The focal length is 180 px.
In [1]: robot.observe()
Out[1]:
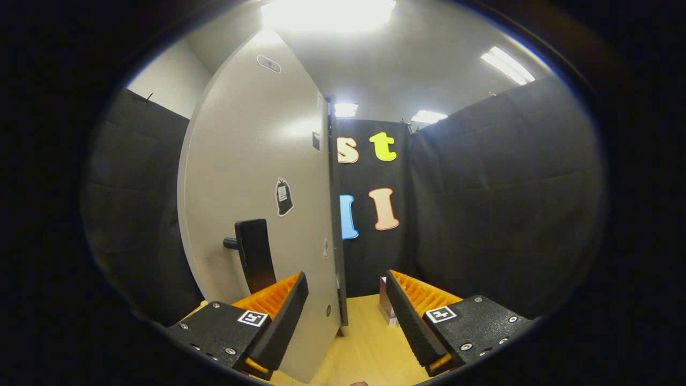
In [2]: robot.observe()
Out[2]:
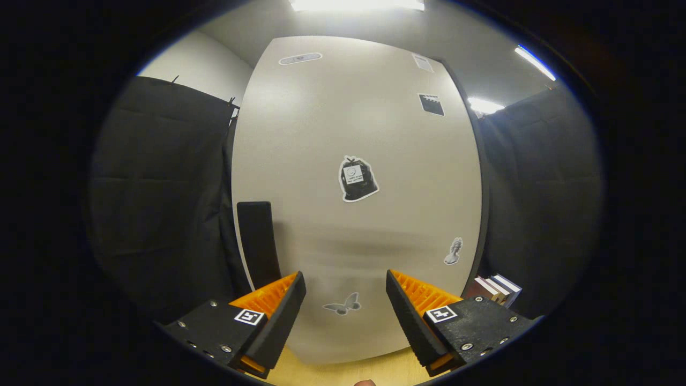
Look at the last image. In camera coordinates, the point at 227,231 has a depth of 785 mm.
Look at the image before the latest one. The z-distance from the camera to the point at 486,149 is 727 mm.
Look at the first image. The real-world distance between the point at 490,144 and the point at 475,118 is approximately 238 mm.
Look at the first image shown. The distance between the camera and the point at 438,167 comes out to 1044 mm.
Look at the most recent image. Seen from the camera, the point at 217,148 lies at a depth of 792 mm.
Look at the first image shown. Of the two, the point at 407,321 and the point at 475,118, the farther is the point at 475,118.
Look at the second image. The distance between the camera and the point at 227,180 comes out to 832 mm.
